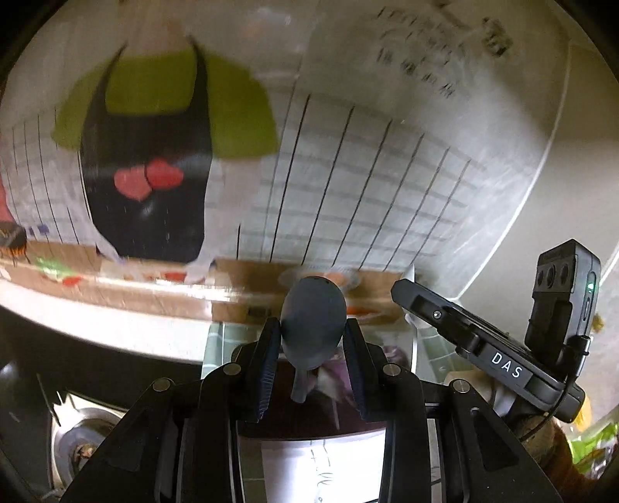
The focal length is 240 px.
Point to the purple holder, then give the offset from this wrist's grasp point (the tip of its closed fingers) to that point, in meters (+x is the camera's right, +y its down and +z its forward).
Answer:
[340,382], offset (0.030, 0.087, 0.088)

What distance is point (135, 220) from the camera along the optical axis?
21.5 centimetres

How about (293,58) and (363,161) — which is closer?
(293,58)

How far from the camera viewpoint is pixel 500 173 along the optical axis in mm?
240

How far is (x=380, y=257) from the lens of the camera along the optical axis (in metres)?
0.313

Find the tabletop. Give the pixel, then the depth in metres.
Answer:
(217,348), 0.289 metres

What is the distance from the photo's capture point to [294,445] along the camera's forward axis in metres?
0.227

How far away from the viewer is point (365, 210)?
0.850ft

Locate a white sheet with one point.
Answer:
[321, 468]

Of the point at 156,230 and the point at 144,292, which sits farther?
the point at 144,292

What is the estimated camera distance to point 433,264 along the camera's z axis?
0.344m

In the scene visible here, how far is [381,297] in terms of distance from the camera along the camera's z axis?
0.367 m

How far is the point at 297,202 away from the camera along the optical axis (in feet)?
0.789

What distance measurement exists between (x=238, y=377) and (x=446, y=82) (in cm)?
28.9

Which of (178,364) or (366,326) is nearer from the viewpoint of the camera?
(178,364)

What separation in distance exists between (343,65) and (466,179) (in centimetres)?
20.4

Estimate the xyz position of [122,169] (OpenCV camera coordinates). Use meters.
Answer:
(-0.193, -0.094, 0.173)

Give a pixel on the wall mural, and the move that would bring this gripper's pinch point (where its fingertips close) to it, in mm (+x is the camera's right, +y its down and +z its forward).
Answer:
[147, 155], offset (-157, -137, 42)

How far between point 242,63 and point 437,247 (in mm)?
334

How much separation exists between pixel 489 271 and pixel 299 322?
0.426 meters

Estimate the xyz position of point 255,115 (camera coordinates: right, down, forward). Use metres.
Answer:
(-0.047, -0.126, 0.173)
